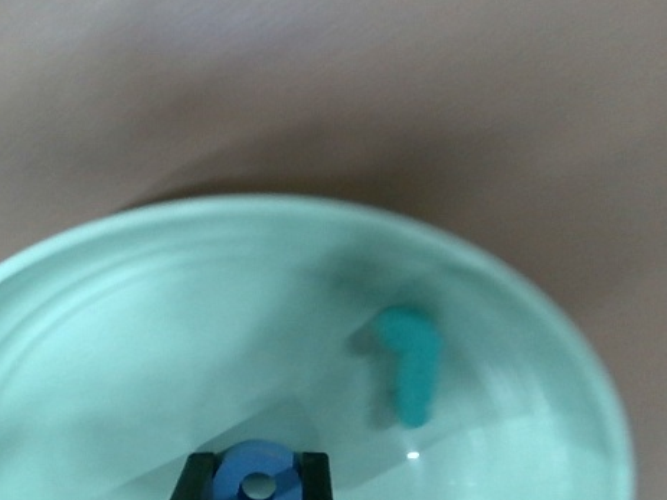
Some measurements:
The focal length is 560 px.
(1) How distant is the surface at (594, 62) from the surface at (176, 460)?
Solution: 14.6 cm
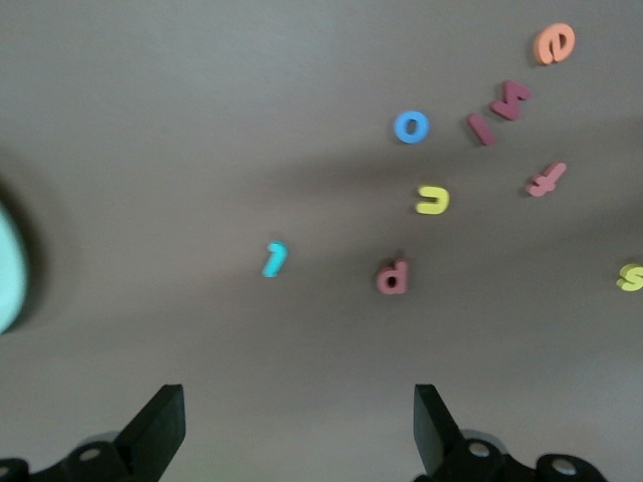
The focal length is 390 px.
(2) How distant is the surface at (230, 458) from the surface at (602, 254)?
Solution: 43.6 cm
